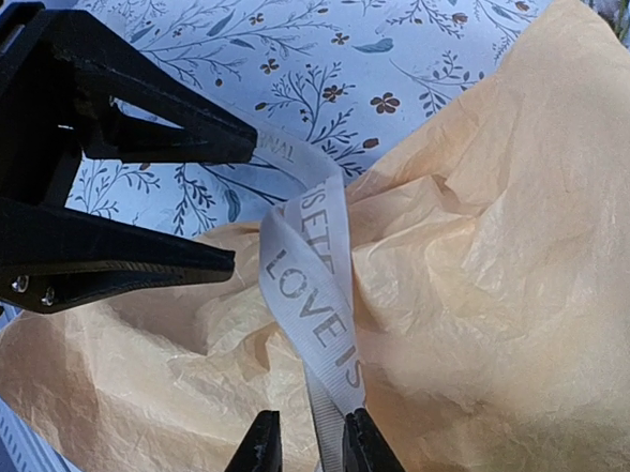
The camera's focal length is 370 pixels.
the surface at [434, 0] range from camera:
9in
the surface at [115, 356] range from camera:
5in
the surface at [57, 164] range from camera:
4in
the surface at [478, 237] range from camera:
4in
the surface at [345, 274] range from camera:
4in
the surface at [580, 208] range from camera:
4in
